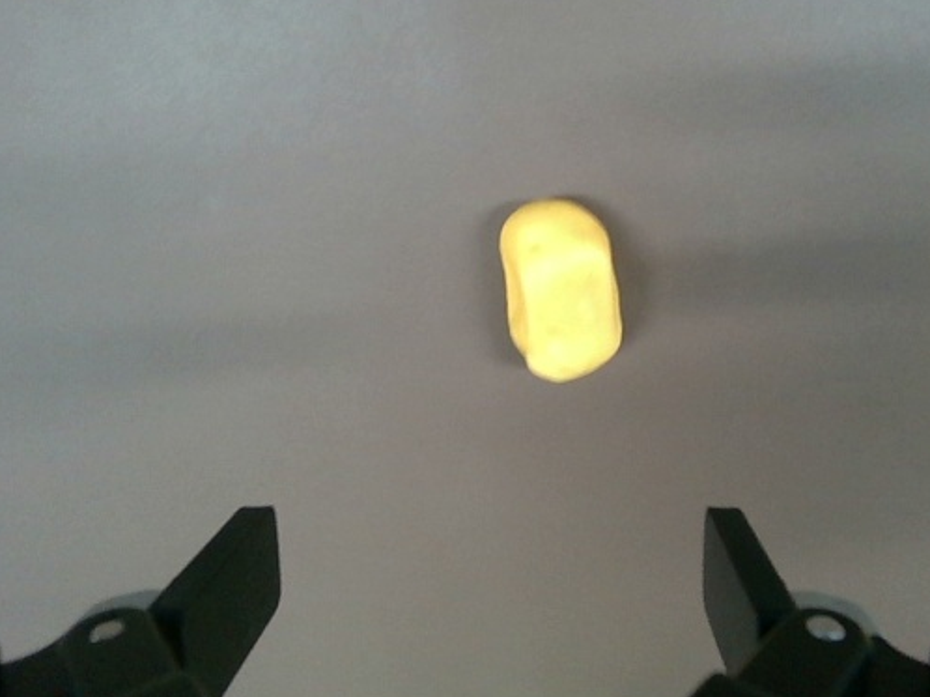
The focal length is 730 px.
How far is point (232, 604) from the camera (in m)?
0.129
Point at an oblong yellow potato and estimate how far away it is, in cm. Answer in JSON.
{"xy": [555, 245], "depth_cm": 35.1}
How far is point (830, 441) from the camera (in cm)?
41.9
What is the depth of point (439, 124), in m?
0.371
